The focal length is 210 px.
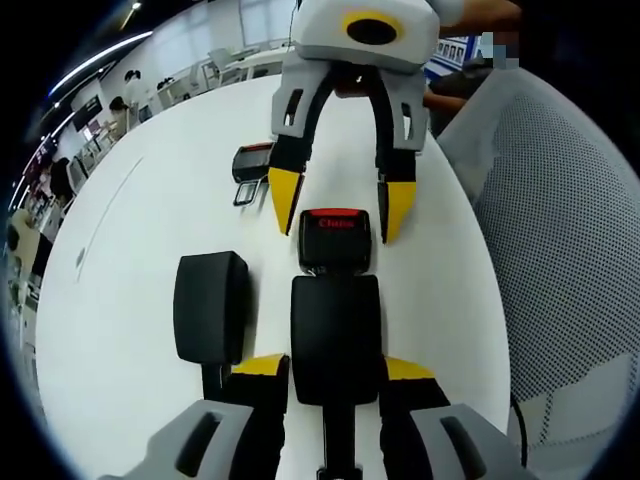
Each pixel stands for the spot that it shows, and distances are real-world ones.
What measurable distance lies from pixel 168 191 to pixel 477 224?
14.66 inches

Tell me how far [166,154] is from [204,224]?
23.3cm

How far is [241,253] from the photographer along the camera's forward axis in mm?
168

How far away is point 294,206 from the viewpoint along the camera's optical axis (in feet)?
0.499

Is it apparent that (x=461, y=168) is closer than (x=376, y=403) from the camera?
No

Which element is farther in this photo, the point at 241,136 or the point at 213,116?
the point at 213,116

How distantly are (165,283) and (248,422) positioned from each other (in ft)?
0.548

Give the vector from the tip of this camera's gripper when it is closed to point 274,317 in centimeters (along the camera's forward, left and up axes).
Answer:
(2.8, 4.2, 1.4)

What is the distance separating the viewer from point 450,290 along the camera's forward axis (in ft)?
0.495

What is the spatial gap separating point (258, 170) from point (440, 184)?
0.198 meters

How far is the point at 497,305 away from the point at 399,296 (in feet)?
0.327

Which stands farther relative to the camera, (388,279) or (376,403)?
(388,279)

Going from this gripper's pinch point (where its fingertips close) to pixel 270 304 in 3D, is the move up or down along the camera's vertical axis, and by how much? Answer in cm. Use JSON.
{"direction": "up", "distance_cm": 2.3}

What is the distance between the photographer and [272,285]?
0.155 m

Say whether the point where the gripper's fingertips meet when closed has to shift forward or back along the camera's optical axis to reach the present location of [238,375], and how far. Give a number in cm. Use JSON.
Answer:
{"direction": "back", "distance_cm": 3.6}

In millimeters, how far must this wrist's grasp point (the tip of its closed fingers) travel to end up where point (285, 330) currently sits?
41

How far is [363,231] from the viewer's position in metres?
0.143

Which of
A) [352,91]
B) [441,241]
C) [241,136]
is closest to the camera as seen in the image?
[352,91]

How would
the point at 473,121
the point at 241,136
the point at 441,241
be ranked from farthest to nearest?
the point at 241,136
the point at 473,121
the point at 441,241

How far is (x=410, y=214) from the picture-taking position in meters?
0.186

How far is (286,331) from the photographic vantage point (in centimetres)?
13.9

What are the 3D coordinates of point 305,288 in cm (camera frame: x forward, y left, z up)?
(11.7, 1.3, -1.8)

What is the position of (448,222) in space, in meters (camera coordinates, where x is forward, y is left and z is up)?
(0.182, -0.118, 0.032)

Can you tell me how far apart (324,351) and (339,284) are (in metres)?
0.037

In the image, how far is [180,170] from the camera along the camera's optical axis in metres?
0.232

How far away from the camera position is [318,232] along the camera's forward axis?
14.2 cm

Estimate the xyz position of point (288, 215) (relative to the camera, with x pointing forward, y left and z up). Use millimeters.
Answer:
(150, 29, 29)
